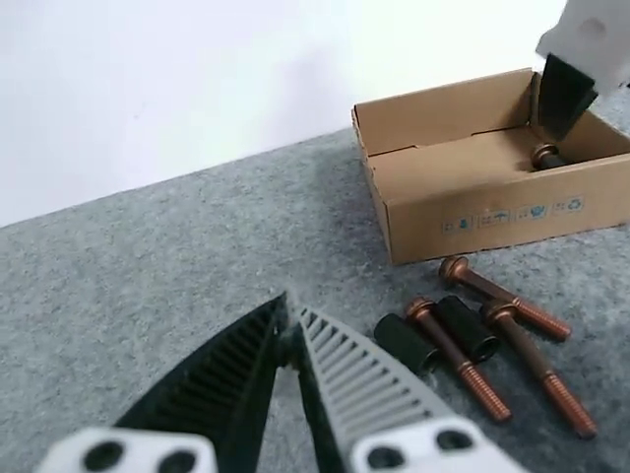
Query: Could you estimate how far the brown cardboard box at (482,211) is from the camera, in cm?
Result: 25.8cm
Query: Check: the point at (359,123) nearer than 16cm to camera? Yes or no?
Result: no
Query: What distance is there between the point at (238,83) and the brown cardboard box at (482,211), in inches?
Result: 10.3in
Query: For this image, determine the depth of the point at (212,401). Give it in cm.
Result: 9.0cm
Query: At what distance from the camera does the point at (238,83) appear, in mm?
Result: 414mm
